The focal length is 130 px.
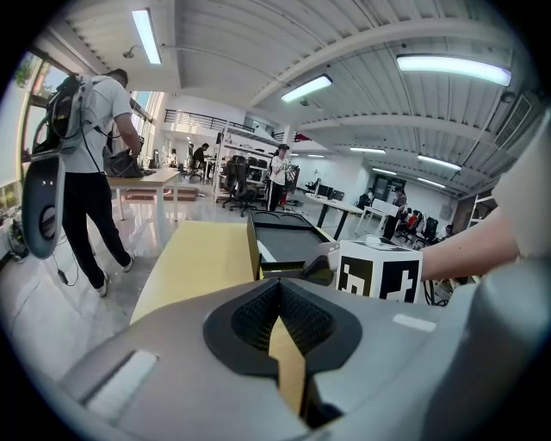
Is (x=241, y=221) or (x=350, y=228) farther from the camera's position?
(x=350, y=228)

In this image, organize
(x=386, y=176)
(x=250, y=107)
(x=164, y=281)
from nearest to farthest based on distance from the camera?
(x=164, y=281)
(x=250, y=107)
(x=386, y=176)

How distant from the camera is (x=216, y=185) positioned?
459.4 cm

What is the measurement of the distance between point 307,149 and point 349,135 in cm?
314.8

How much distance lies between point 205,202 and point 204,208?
58.8cm

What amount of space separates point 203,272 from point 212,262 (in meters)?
0.062

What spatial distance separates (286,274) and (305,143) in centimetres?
998.7

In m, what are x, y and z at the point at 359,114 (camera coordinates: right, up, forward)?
(3.167, 4.060, 3.857)

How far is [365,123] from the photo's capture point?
3.887m

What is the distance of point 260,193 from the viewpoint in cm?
434.2

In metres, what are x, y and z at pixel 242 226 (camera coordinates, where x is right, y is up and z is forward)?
(-0.232, -0.059, 0.800)

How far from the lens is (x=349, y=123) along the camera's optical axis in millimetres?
4363

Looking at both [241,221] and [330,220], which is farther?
[330,220]

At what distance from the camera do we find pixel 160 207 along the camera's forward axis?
1.449 meters

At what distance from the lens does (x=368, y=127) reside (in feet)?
14.654

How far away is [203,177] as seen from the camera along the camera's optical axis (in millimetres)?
6763

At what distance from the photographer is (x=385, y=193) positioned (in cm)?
795.7
